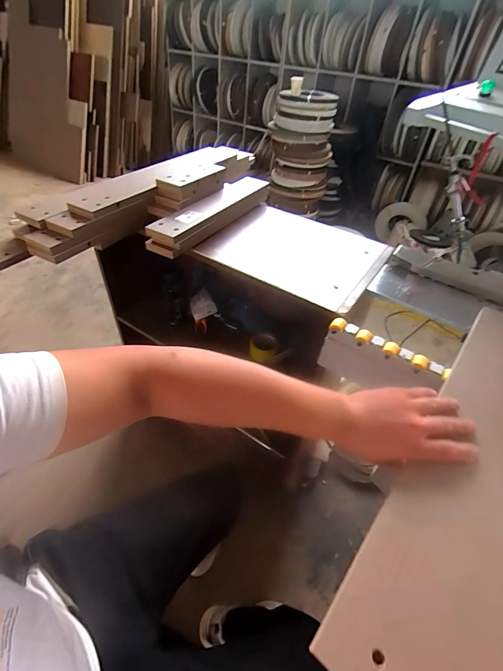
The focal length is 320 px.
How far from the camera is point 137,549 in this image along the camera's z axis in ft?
1.67

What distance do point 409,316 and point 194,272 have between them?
1.45m

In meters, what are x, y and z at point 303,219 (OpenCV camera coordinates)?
(0.150, -0.336, 0.920)

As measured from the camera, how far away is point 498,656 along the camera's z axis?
0.887 ft

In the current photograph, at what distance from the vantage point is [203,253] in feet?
2.43

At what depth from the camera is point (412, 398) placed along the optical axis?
0.41 meters

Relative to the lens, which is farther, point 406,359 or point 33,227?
point 33,227

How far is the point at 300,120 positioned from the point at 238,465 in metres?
2.19

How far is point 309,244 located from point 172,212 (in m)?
0.40

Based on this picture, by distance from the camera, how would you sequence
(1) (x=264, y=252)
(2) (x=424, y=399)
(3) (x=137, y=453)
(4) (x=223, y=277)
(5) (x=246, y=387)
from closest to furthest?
(5) (x=246, y=387) → (2) (x=424, y=399) → (1) (x=264, y=252) → (4) (x=223, y=277) → (3) (x=137, y=453)

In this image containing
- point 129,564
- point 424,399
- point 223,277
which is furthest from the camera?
point 223,277

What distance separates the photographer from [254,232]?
3.061 feet

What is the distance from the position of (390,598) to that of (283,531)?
2.837 feet

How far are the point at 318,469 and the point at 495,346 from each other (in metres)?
0.89

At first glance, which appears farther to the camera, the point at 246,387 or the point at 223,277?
the point at 223,277

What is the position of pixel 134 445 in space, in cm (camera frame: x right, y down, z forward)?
(-49.1, 46.1, 133.0)

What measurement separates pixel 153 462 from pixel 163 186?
41.14 inches

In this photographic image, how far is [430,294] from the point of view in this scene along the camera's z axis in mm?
904

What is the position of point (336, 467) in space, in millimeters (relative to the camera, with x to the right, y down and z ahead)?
(339, 526, 1263)

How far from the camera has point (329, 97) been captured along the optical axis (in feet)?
7.12

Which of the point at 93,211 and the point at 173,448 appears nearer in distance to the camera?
the point at 93,211

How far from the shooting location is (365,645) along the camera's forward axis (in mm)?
284

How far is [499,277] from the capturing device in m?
0.69
